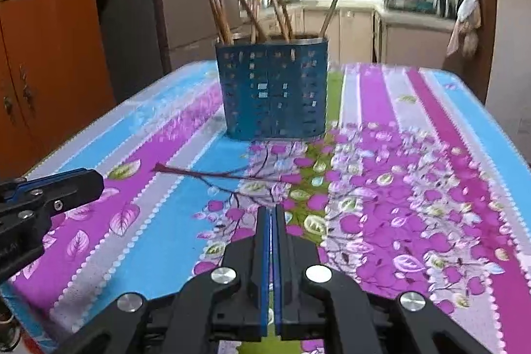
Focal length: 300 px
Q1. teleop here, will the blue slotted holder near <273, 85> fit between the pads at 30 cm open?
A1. yes

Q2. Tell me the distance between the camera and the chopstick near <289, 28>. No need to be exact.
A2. 41 cm

